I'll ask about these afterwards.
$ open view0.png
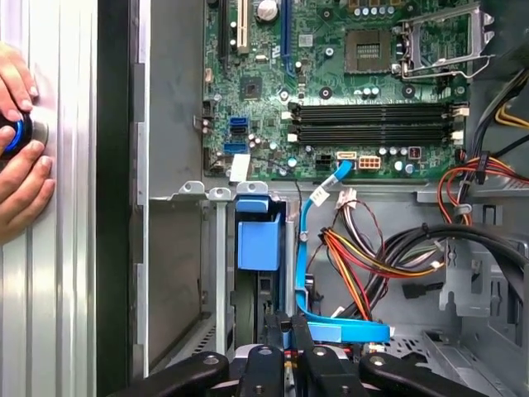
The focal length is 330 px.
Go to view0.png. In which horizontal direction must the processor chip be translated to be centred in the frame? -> Left.
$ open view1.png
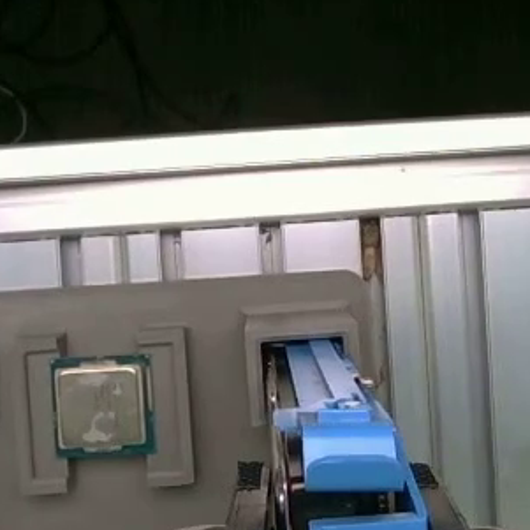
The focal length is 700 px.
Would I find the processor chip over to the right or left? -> Left.
